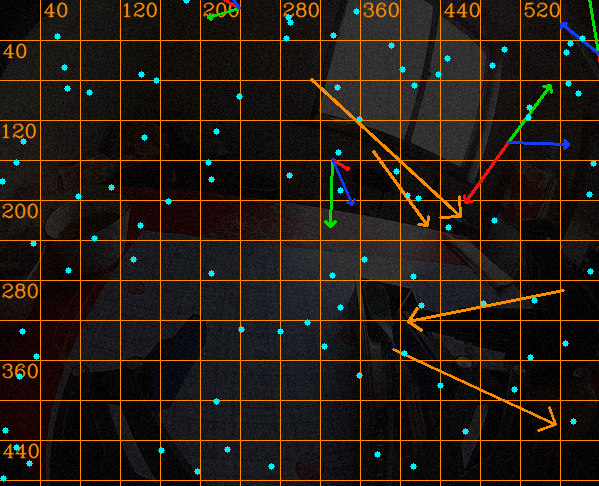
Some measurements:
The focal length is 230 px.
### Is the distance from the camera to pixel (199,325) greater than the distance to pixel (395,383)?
Nope.

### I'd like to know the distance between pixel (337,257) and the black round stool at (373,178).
991 mm.

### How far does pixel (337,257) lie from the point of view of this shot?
401 mm.

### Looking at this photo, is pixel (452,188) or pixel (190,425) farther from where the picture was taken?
Pixel (452,188).

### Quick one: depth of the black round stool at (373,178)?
1225 mm.

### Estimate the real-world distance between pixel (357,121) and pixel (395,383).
1434 mm.

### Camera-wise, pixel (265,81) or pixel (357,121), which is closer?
Pixel (265,81).

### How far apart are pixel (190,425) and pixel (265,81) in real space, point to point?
1287 mm.

